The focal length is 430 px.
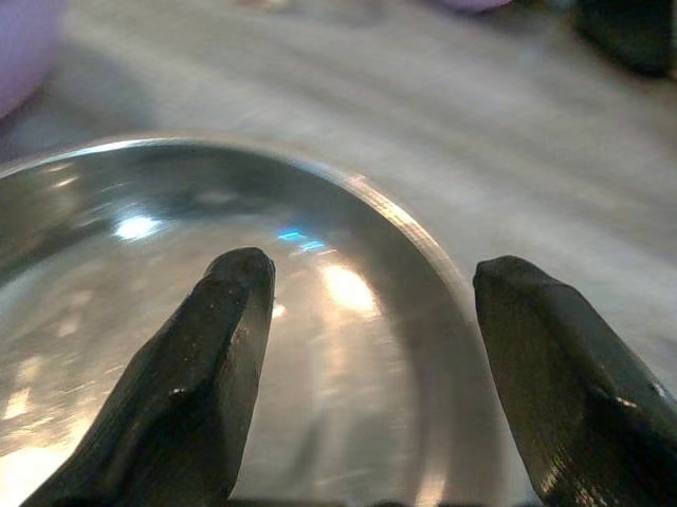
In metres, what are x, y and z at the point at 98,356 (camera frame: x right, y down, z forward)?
(-0.072, 0.034, 0.129)

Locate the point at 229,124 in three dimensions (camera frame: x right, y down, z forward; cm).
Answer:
(-5.0, -5.6, 19.6)

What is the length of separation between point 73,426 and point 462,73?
0.925 feet

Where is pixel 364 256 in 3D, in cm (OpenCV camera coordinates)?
(1.0, 0.4, 16.2)

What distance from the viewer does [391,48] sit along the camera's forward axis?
0.284 metres

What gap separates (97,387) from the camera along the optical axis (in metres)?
0.123

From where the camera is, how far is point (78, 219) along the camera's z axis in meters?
0.147

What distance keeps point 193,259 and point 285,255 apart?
0.033 meters

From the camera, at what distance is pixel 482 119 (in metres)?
0.253

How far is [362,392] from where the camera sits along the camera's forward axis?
13.3 centimetres

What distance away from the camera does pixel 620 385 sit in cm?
5.7

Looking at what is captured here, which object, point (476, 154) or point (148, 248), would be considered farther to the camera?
point (476, 154)

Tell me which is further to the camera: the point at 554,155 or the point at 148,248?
the point at 554,155

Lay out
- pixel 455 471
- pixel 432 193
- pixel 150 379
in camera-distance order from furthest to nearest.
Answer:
pixel 432 193 > pixel 455 471 > pixel 150 379

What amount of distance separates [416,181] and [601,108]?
0.635ft

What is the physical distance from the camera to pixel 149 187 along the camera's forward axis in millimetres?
155

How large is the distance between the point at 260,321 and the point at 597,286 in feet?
0.524

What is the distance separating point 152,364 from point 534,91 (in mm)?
310

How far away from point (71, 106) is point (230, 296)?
156 millimetres

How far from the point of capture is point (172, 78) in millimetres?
207

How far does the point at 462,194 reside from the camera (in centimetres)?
20.3

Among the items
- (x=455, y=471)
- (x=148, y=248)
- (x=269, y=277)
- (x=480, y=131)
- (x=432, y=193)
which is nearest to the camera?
(x=269, y=277)

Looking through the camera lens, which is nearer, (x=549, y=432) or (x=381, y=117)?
(x=549, y=432)
